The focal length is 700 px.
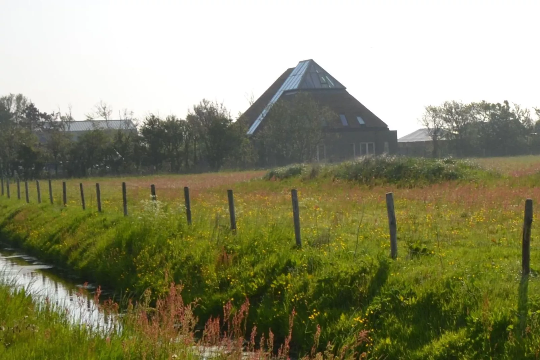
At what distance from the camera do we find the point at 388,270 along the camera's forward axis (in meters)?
10.1

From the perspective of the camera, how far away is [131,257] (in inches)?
578

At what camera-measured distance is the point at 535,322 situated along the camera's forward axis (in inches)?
291

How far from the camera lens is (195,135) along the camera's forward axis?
67.4 m

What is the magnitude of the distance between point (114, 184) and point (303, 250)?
3527 cm

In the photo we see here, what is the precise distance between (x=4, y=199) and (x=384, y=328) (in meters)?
27.4

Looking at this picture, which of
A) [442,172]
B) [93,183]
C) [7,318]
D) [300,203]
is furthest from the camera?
[93,183]

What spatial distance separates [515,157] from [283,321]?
214ft

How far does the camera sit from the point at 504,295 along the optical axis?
8.28m

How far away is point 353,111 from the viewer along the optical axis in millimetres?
76250

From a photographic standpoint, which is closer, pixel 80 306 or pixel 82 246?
pixel 80 306

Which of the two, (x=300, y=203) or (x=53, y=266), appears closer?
(x=53, y=266)

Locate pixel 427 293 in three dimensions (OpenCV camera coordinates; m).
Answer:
(2.01, 1.45, 8.90)

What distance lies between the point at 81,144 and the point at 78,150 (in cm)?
66

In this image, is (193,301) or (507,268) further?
(193,301)

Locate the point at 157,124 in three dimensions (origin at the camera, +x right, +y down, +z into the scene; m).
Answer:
(-10.46, -5.16, 65.00)

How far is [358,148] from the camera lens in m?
73.3

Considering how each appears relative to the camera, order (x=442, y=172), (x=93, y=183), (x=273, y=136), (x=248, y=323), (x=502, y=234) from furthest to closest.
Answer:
1. (x=273, y=136)
2. (x=93, y=183)
3. (x=442, y=172)
4. (x=502, y=234)
5. (x=248, y=323)

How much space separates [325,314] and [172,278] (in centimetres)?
407

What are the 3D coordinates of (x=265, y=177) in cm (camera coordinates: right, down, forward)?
(-25, -16, 3862)

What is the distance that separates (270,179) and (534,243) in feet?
84.9

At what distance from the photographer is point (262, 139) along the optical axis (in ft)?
225

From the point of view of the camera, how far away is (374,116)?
7675cm
